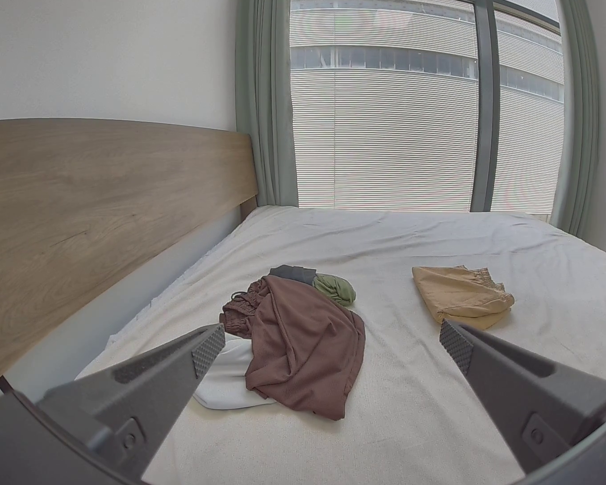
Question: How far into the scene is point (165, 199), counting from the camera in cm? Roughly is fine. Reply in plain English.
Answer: Relative to the camera, point (165, 199) sits at a depth of 68 centimetres.

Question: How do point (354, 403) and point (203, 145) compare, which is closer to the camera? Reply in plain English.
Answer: Between point (354, 403) and point (203, 145), the one closer to the camera is point (354, 403).

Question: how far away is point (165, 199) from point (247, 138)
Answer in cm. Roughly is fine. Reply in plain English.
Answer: The segment joining point (247, 138) and point (165, 199) has a length of 82 centimetres.

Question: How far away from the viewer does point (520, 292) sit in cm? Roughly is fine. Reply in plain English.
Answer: The scene depth at point (520, 292) is 52 centimetres.

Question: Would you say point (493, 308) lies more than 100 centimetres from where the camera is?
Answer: No

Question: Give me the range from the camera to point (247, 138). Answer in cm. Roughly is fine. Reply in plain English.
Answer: The estimated depth of point (247, 138) from the camera is 132 centimetres.

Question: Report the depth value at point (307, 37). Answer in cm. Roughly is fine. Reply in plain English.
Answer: From the look of it, point (307, 37) is 118 centimetres from the camera.

